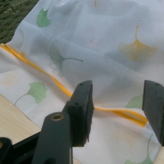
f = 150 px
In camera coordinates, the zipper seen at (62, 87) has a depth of 24.6 cm.
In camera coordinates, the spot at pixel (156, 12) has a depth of 20.9 cm.
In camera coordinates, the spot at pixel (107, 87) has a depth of 21.5 cm.
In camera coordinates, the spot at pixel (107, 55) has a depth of 20.8 cm.
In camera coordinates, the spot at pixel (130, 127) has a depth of 19.4 cm.
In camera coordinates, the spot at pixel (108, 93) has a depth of 21.8 cm.
